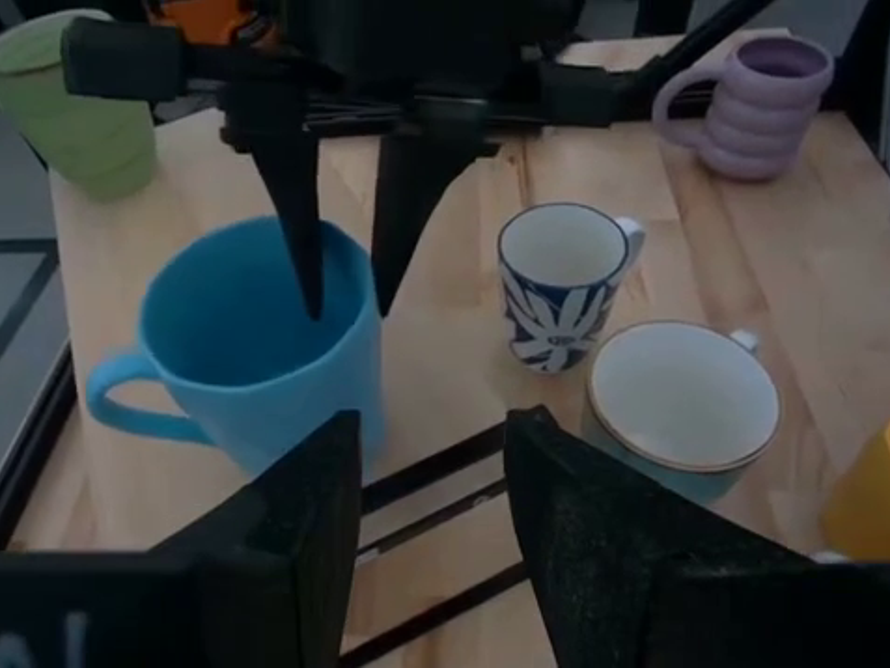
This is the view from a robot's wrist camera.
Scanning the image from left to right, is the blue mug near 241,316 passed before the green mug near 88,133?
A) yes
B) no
B
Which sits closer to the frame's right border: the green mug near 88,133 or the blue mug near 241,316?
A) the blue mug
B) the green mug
A
